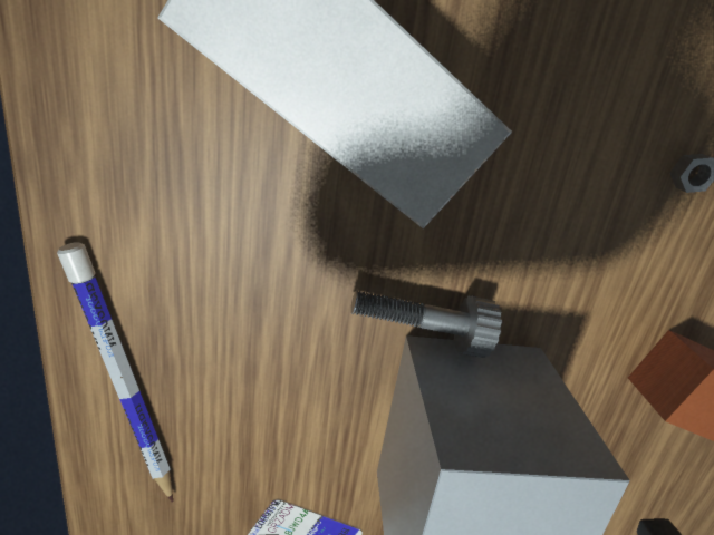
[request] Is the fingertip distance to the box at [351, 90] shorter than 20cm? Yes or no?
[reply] Yes.
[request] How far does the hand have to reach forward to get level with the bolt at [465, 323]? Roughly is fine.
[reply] Approximately 9cm.
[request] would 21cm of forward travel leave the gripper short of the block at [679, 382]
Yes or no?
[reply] No.
